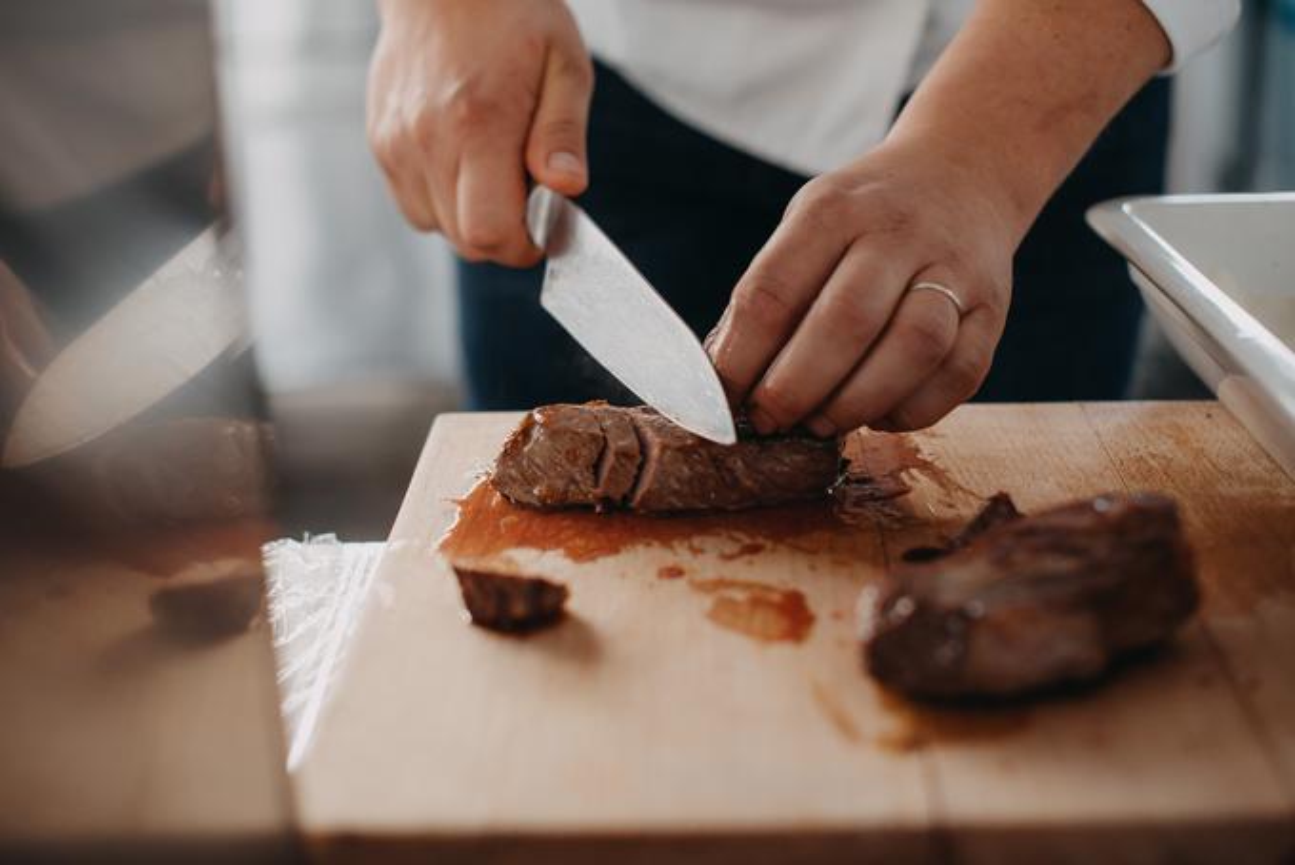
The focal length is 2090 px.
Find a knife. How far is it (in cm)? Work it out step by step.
Position in the image: (623, 319)
Endpoints: (528, 199), (728, 442)
Size in the image = √((728 − 528)² + (442 − 199)²) = 315 px
True size ≈ 13.4 cm
Depth = focal length × true size / size in the image = 2090 × 13.4 / 315 = 88.9 cm
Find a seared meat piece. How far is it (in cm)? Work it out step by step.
Position in the image: (652, 463)
Endpoints: (499, 456), (835, 475)
Size in the image = √((835 − 499)² + (475 − 456)²) = 337 px
True size ≈ 14.1 cm
Depth = focal length × true size / size in the image = 2090 × 14.1 / 337 = 87.4 cm
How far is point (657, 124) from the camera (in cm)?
107.6
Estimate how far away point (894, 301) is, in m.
0.849
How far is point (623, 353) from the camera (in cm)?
89.0
